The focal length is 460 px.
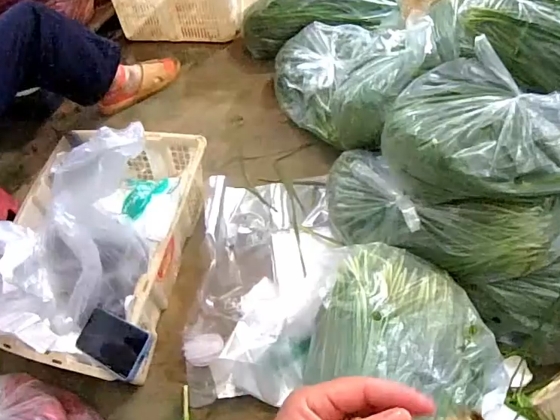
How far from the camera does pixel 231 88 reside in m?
1.190

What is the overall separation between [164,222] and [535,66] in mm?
654

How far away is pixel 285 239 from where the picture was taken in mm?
882

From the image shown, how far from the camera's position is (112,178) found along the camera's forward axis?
721mm

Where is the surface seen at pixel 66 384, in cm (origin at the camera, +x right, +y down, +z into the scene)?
(-38.8, 28.1, 71.1)

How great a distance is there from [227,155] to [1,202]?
0.564 metres

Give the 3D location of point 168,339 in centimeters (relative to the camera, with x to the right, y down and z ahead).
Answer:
(-20.4, 22.1, 78.6)

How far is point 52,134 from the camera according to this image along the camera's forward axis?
1.177 m

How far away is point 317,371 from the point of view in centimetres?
65.2

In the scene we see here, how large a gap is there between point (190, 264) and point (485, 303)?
0.544 meters

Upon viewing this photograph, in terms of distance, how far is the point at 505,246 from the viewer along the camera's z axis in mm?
658

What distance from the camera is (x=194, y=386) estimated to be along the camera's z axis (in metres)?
0.742

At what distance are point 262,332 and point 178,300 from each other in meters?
0.203

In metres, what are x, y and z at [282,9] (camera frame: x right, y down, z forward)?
(-0.013, -0.529, 1.133)

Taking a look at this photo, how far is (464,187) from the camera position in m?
0.664

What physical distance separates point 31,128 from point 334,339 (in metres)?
1.028

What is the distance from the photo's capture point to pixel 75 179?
1.997 feet
